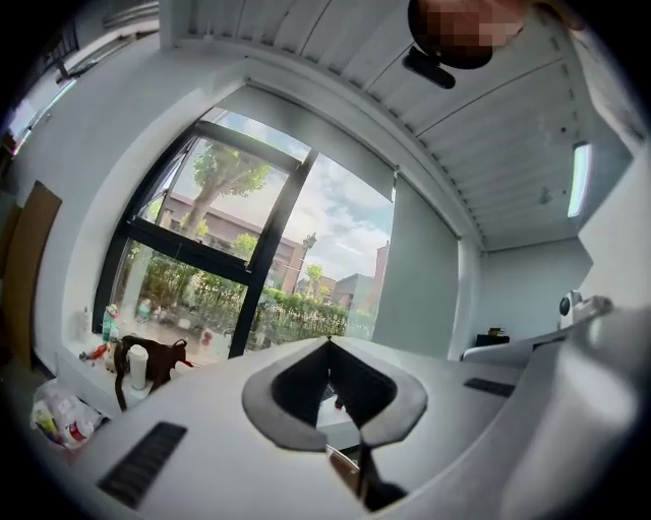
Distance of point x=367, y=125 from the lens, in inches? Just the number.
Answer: 45
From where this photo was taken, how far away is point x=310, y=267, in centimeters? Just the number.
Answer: 95
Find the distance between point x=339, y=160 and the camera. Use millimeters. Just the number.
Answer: 1121
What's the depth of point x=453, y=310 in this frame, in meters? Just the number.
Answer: 1.75
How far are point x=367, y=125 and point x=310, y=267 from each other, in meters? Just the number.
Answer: 1.44
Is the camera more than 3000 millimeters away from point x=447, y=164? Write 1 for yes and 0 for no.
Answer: 0
